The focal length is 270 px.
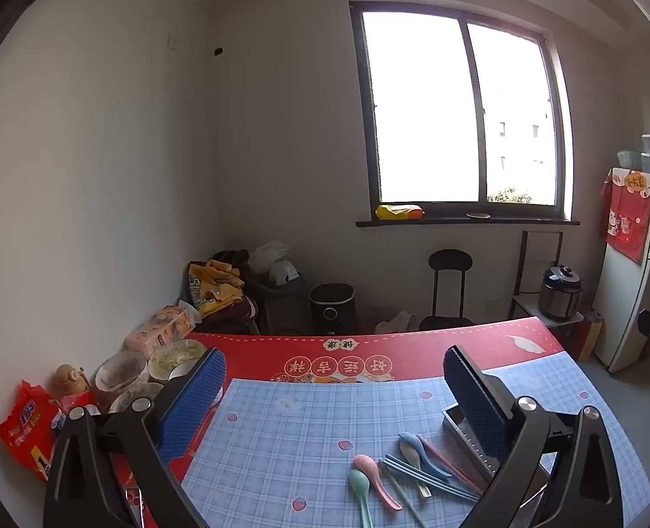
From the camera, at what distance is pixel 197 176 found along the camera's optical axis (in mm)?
1216

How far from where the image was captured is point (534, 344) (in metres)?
0.60

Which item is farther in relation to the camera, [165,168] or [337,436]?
[165,168]

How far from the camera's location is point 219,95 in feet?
4.04

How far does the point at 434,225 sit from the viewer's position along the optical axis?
4.449ft

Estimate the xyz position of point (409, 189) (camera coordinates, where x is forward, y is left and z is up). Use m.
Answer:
(1.462, -0.486, 0.432)

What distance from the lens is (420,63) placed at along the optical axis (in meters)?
1.18

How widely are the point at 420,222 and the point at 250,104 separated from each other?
1.12 metres

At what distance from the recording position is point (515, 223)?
128.9cm

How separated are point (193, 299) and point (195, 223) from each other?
0.40 metres

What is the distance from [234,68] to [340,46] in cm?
59.9

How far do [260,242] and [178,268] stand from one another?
0.54m

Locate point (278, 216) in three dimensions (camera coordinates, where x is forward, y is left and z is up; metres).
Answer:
(1.443, 0.252, 0.261)

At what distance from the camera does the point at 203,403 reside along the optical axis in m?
0.09

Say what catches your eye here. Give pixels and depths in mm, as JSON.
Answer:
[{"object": "green spoon", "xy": [361, 495], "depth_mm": 331}, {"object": "pink spoon", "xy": [375, 478], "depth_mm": 354}, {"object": "tray", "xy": [456, 421], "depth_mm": 449}, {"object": "blue spoon", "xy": [422, 453], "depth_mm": 384}, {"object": "red cloth", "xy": [378, 342], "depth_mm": 764}, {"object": "tissue pack", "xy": [164, 329], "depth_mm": 762}]

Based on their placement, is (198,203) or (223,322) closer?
(223,322)

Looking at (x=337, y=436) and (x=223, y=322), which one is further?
(x=223, y=322)

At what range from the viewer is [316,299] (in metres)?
1.35
